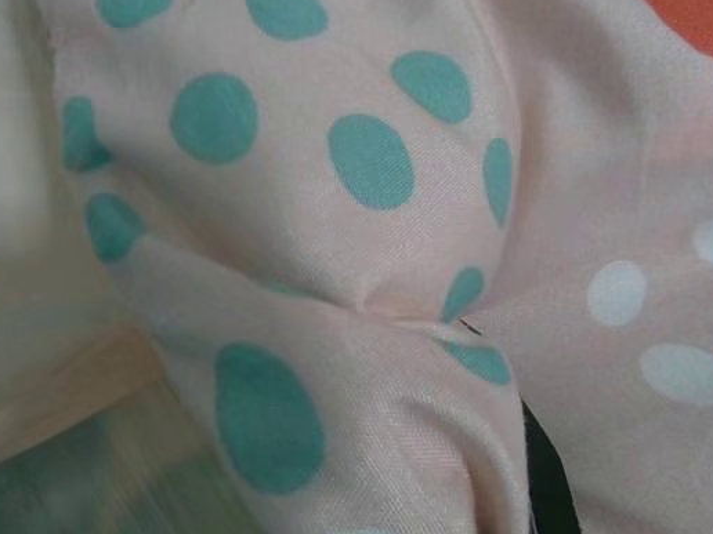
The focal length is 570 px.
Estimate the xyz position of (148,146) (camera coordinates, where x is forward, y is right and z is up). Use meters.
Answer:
(0.076, -0.028, 0.016)

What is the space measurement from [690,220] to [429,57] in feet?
0.189

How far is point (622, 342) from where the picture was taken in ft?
0.321

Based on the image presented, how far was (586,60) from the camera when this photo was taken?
88 mm

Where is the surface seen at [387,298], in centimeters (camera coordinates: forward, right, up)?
(6.9, 0.4, -0.4)

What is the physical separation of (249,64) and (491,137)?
0.117 ft

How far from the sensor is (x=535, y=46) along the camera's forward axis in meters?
0.091

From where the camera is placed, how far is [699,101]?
0.088 m

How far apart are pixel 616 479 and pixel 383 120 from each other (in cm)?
6.6

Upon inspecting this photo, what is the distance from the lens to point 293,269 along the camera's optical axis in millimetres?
67

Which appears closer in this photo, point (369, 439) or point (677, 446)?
point (369, 439)

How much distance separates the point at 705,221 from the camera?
3.99 inches

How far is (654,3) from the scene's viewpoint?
0.085m

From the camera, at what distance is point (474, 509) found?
64mm

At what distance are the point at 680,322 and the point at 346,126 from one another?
71 mm

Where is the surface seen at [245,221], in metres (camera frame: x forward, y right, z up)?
(0.068, -0.013, 0.005)

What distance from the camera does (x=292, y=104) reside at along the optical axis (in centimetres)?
7.2

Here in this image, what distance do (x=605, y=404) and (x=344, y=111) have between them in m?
0.065

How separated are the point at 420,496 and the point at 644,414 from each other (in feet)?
0.168

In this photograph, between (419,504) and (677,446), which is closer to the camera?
(419,504)
